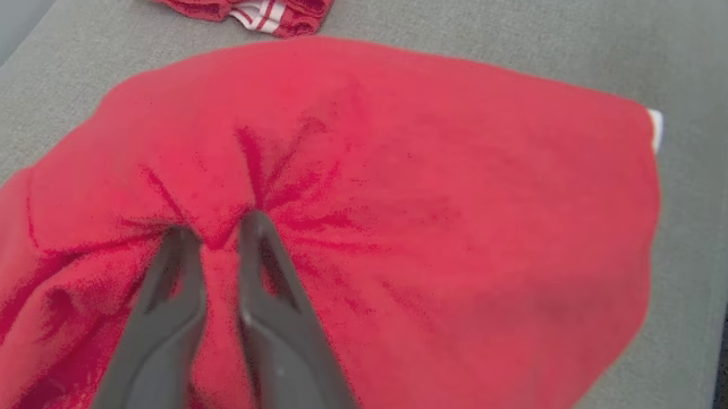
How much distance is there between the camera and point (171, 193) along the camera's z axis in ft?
0.327

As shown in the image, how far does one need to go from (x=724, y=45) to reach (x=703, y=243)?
146 millimetres

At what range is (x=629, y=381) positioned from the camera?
0.311 m

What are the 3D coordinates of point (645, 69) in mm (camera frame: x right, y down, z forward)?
(176, -87, 394)

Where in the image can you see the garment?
[392, 207]

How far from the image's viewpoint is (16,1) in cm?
65.6

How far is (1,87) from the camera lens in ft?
1.225

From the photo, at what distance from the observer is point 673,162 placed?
14.44 inches

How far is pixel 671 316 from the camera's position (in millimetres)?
328

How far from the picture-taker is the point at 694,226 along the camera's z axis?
351 millimetres

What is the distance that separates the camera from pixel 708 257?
0.343 m

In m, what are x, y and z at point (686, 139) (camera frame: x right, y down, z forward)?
(0.188, -0.039, 0.374)
